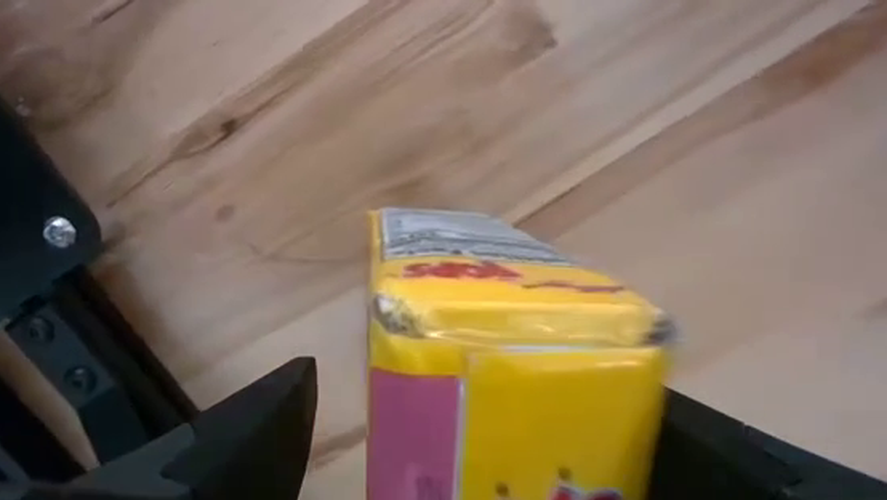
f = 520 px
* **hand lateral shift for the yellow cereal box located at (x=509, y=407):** 0.003 m right
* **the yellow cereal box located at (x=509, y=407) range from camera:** 0.066 m
